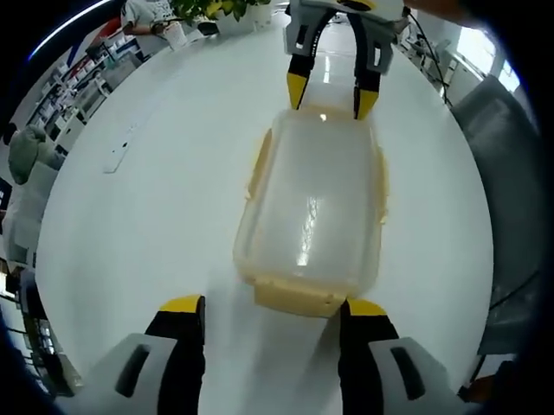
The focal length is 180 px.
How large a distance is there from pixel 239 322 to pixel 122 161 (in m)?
0.284

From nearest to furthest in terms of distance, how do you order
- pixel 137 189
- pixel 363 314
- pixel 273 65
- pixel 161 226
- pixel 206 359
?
pixel 363 314 → pixel 206 359 → pixel 161 226 → pixel 137 189 → pixel 273 65

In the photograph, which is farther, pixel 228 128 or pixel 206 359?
pixel 228 128

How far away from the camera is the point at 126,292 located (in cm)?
13.5

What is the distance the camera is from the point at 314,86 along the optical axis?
0.206 meters

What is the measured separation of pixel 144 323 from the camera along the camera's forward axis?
123mm

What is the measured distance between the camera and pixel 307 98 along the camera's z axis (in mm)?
197

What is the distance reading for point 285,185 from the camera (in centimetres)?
15.5

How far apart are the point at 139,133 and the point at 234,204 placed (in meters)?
0.240

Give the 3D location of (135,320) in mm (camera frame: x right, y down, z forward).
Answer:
(-143, 110, 124)

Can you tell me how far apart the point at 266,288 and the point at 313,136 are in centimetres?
14.8

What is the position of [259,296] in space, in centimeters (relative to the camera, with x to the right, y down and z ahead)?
(-1.1, 6.0, 12.2)

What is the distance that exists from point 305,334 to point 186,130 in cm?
25.4

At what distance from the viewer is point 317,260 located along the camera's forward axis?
0.130 m

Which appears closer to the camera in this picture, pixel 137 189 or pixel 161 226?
pixel 161 226

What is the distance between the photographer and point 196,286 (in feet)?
0.436

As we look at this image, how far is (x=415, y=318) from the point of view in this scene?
0.101 metres
